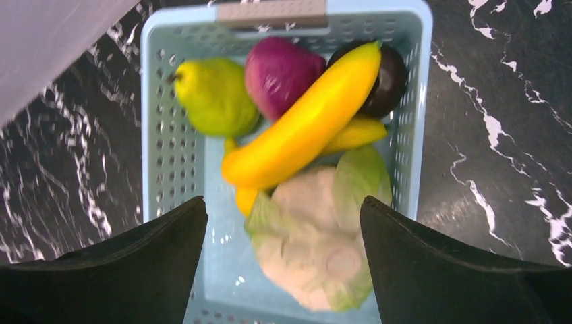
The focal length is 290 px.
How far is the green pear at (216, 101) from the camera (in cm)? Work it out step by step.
Physical span ≈ 6.6 cm
Edges: (202, 59), (228, 137)
Span in the image = √((228 − 202)² + (137 − 59)²) = 82 px
Distance = focal length × physical span / span in the image = 290 × 6.6 / 82 = 23.3 cm
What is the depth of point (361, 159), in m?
0.219
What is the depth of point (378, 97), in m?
0.214
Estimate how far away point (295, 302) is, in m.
0.305
